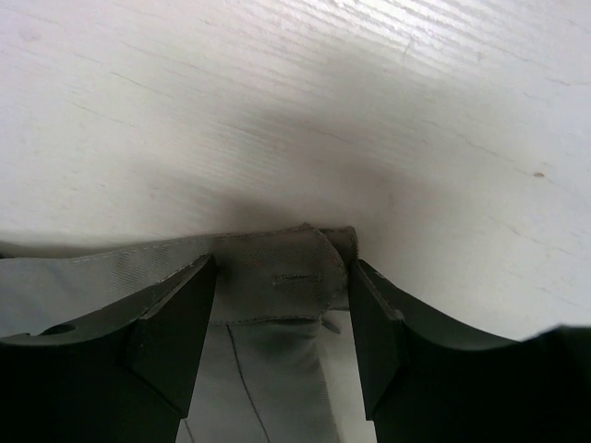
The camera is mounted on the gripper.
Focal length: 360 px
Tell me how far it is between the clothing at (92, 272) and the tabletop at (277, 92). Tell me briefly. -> About 11 cm.
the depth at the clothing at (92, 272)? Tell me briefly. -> About 16 cm.
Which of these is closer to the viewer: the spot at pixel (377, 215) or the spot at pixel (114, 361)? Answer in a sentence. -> The spot at pixel (114, 361) is in front.
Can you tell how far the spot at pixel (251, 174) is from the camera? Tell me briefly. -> Close to 14 cm.
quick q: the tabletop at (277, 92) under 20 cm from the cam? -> yes
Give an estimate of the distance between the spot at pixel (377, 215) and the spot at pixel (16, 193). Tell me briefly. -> Approximately 15 cm.
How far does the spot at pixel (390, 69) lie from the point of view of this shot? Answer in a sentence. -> It's about 12 cm away.
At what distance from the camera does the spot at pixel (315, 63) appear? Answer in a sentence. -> Its depth is about 12 cm.
